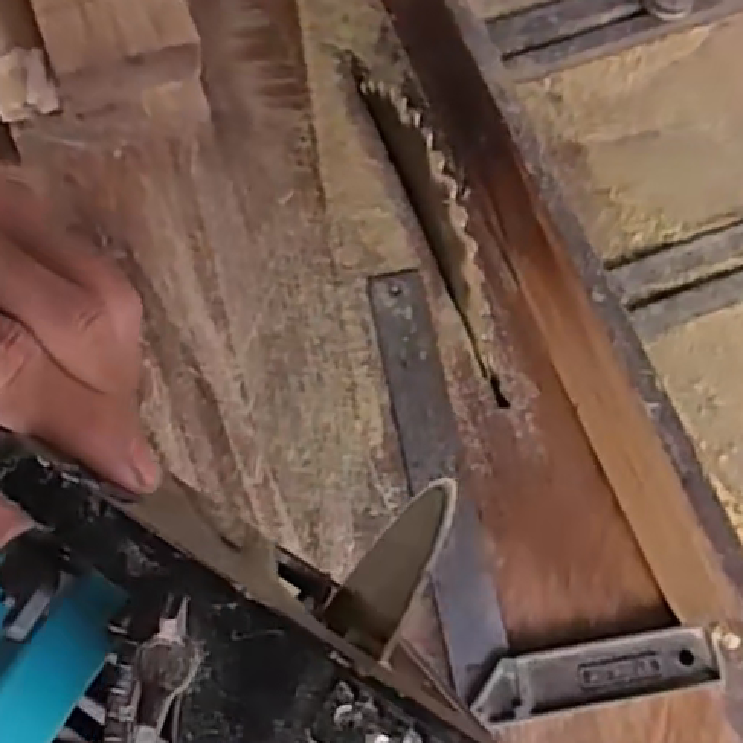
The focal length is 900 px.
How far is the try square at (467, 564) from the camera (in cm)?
67.1
